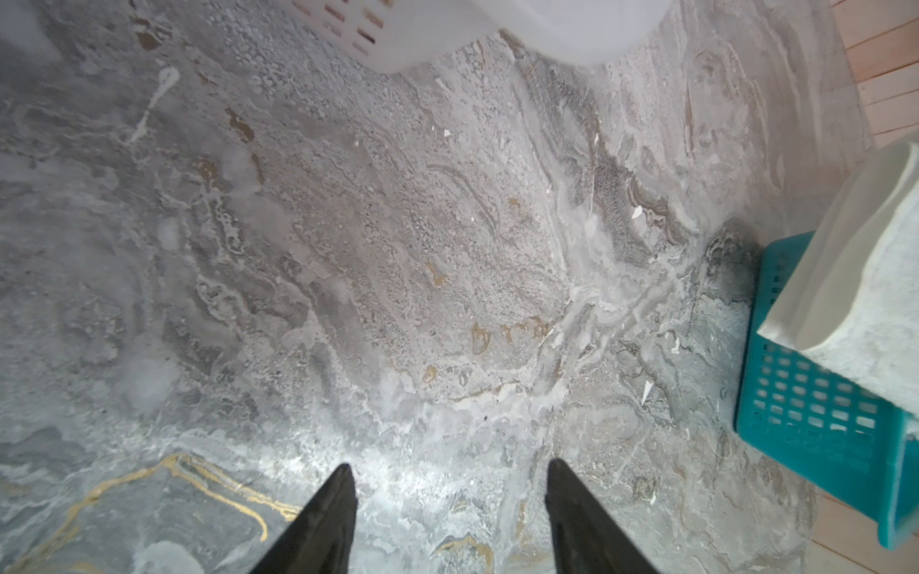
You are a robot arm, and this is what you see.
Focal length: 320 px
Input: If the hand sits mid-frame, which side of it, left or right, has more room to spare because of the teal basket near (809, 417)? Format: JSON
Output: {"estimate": "left"}
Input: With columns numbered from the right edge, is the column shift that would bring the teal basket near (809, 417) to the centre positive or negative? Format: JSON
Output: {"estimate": "positive"}
